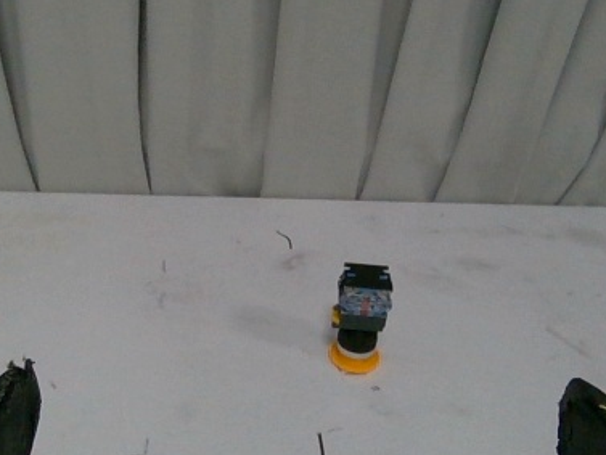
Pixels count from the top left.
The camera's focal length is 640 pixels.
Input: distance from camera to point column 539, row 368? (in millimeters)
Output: Approx. 507mm.
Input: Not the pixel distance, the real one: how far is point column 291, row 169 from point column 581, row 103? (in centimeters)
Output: Approx. 29.3cm.
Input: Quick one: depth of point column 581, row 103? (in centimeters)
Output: Approx. 66.6cm.
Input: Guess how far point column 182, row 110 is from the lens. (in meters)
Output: Approx. 0.628m.
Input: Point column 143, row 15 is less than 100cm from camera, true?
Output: Yes.
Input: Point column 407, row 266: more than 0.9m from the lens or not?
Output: No.
